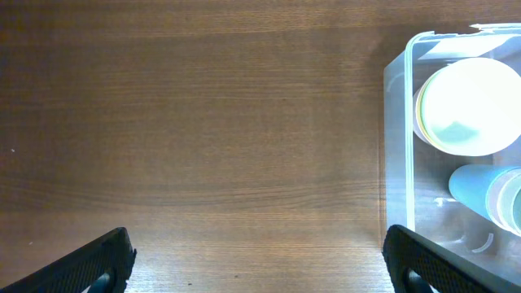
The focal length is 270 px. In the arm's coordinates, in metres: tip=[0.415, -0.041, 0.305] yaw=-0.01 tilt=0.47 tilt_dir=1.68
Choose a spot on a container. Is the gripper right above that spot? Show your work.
Container: pixel (424, 208)
Where the gripper would land: (273, 171)
Gap right in the picture ≈ 0.230 m
Gap up in the picture ≈ -0.056 m
Picture right, in the arm's axes = (cos(yaw), sin(yaw)) = (cos(-0.01), sin(-0.01)) = (1.000, -0.010)
Picture up, in the arm's axes = (-sin(yaw), cos(yaw)) = (0.010, 1.000)
Move = gap right · picture right + gap up · picture up = 0.230 · (1.000, -0.010) + (-0.056) · (0.010, 1.000) = (0.229, -0.058) m
New position = tip + move = (0.415, -0.041) + (0.229, -0.058) = (0.644, -0.099) m
Length of the move = √(0.229² + (-0.058)²) = 0.236 m
Lined up (within 0.02 m)? 0.236 ≥ 0.02, so no
